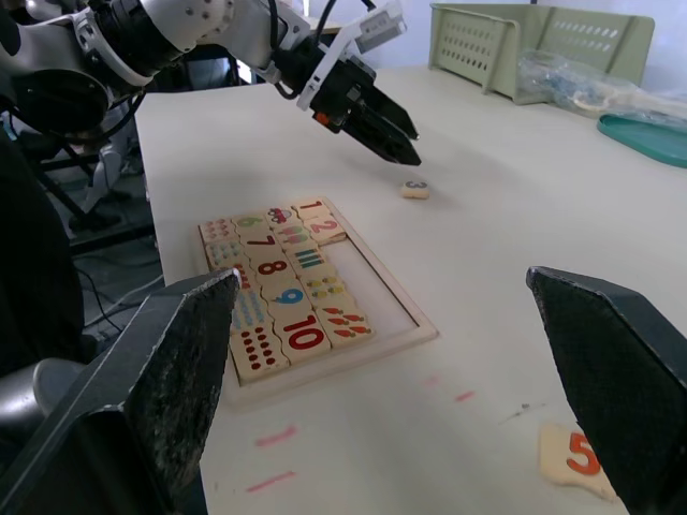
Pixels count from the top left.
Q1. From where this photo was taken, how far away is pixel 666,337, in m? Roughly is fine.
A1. 0.06

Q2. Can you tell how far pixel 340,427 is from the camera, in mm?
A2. 209

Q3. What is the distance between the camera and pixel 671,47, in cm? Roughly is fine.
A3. 68

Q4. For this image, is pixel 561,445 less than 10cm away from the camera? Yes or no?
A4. No

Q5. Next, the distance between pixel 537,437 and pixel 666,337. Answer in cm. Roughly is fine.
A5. 17

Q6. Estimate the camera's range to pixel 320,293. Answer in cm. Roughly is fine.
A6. 28

